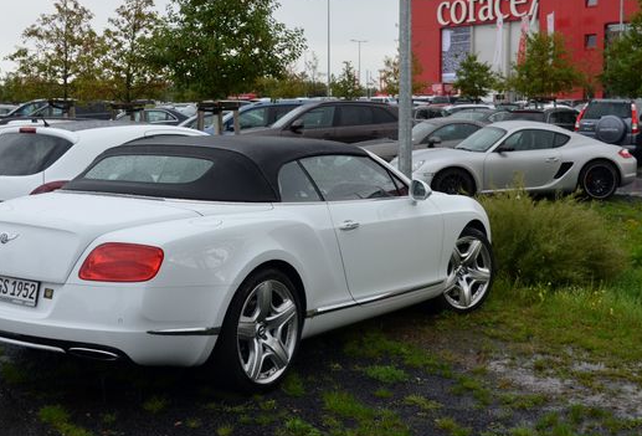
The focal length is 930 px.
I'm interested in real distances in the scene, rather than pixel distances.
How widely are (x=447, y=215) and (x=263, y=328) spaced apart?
2.30 m

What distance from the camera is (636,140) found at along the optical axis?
2386 cm

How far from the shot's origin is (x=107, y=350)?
4744mm

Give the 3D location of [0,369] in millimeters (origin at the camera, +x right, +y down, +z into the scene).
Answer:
(-2049, 969, 5884)

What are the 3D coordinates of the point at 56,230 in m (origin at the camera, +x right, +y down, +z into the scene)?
(-1.45, 0.07, 5.03)

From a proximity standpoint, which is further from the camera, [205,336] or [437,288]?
[437,288]

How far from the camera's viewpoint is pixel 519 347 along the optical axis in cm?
663

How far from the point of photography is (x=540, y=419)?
5.10m

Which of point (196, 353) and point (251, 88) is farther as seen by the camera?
point (251, 88)

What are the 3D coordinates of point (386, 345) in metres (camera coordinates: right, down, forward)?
(0.46, 0.89, 6.45)

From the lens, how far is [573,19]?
61939 millimetres

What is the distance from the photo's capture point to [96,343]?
4.74 meters

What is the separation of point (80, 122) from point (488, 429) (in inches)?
223

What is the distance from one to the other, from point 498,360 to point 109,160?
2.96 meters

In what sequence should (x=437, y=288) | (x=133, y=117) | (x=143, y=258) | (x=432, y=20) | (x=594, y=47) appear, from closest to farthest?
1. (x=143, y=258)
2. (x=437, y=288)
3. (x=133, y=117)
4. (x=594, y=47)
5. (x=432, y=20)

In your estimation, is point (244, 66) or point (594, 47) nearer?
point (244, 66)

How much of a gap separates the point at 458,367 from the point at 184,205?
2098 mm

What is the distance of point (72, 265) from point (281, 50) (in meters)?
14.2

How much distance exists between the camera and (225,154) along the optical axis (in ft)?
19.2

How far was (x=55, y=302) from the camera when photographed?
15.9 feet

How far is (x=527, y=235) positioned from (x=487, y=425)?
4237mm

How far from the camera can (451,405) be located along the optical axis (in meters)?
5.32

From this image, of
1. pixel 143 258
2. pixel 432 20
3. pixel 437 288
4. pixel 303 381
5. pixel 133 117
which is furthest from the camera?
pixel 432 20
